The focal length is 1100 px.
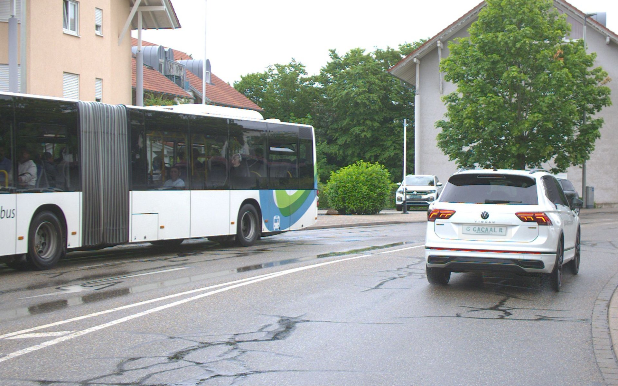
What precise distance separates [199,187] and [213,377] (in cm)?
1314

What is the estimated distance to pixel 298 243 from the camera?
82.8ft

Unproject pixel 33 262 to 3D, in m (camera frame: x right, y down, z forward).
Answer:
(-4.31, 1.15, 17.39)

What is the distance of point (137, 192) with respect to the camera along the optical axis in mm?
19774

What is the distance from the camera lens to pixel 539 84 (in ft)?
165

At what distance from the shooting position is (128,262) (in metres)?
19.3

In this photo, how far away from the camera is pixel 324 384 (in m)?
8.21

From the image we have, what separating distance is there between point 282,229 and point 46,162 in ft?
25.5

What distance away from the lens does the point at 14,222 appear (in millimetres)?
16570

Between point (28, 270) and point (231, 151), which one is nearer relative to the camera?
point (28, 270)

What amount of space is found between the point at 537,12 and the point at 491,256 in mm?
35858

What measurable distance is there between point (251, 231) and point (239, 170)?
1.38 meters

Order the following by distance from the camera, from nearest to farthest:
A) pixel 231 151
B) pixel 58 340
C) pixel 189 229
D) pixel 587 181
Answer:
pixel 58 340 < pixel 189 229 < pixel 231 151 < pixel 587 181

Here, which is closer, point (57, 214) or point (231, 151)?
point (57, 214)

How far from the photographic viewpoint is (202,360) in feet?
30.0

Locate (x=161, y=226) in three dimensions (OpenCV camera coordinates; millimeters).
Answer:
(-2686, 692, 20372)

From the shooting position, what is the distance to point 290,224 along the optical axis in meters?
24.8

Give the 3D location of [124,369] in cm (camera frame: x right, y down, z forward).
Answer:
(-142, 140, 859)

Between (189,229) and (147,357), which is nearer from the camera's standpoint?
(147,357)

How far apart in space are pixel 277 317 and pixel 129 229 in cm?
825

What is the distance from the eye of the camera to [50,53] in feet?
128

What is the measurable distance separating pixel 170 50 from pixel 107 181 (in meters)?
61.4

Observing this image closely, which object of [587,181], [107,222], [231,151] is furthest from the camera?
[587,181]
